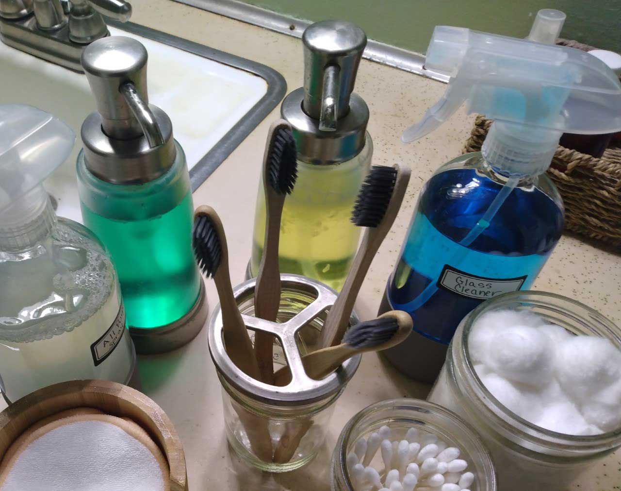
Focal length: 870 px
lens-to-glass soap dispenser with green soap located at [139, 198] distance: 45.4 cm
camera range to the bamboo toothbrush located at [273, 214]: 43.1 cm
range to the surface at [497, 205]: 47.4 cm
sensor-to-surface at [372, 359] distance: 54.5 cm
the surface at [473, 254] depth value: 47.2 cm
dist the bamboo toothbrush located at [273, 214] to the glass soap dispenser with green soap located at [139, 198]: 7.5 cm
